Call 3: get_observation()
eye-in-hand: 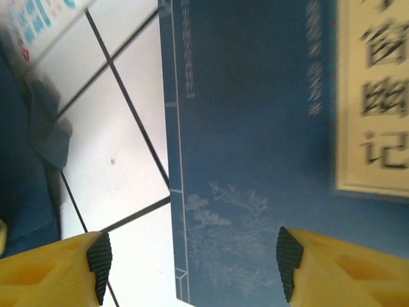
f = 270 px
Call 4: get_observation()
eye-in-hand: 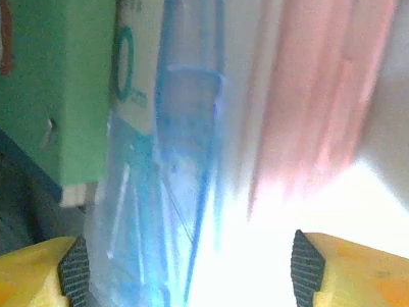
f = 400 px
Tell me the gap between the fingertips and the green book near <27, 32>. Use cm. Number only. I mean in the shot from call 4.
9.8
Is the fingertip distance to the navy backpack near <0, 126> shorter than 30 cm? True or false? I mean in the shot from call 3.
true
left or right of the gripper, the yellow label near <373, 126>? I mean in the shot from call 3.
right
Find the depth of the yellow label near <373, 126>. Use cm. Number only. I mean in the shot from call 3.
10.1
